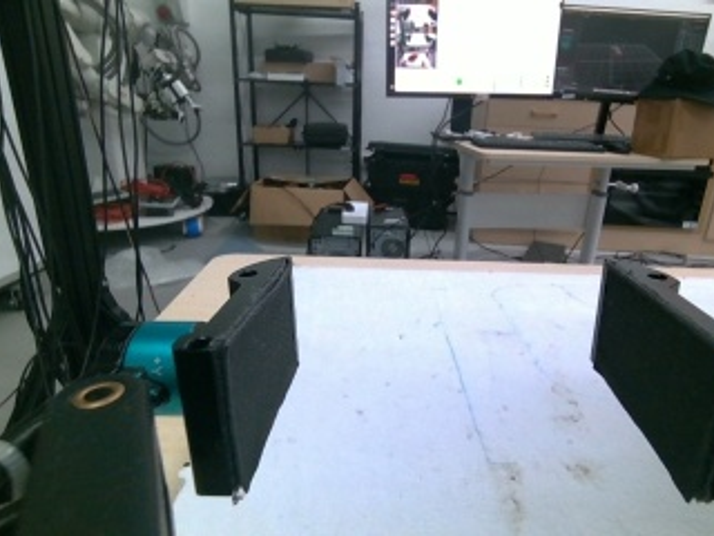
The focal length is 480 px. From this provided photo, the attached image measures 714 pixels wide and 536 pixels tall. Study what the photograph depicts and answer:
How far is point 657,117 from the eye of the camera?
1.45 meters

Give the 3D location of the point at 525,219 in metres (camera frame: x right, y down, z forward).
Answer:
(0.696, -0.198, 1.940)

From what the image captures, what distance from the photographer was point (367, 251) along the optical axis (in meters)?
1.67

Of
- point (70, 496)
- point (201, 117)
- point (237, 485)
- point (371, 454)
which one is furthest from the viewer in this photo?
point (201, 117)

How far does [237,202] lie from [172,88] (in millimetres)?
717

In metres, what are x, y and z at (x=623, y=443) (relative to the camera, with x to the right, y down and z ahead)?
(0.140, 0.092, 0.242)

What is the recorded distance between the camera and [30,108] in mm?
995

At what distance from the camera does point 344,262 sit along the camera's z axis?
0.51 metres

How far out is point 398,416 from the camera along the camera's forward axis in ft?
0.87

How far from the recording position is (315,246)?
1.55m

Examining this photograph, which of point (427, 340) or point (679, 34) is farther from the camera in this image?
point (679, 34)

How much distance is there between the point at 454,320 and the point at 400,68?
1.47 meters

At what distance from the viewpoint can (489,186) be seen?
2.68m

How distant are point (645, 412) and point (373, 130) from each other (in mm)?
3242

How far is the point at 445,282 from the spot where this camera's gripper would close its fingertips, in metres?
0.34

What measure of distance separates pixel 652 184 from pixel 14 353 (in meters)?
3.04

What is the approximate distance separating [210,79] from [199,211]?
986 mm

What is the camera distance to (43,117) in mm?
1007

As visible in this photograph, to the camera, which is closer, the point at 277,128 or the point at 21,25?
the point at 21,25

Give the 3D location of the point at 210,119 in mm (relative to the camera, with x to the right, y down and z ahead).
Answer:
(-934, -958, 3190)

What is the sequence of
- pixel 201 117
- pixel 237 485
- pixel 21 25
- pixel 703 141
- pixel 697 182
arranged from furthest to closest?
pixel 201 117
pixel 697 182
pixel 703 141
pixel 21 25
pixel 237 485

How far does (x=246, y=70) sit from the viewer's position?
320.9cm

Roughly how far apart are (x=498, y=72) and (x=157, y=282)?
1.57 m

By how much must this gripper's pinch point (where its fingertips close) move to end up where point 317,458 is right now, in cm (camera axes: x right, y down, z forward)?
(-3.9, 8.6, 12.4)

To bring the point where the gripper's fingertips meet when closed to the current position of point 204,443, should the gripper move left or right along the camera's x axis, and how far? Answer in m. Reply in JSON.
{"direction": "left", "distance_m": 0.043}

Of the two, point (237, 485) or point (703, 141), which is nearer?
point (237, 485)

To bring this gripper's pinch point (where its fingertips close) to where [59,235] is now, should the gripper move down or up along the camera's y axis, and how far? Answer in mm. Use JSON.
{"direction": "up", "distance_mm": 76}
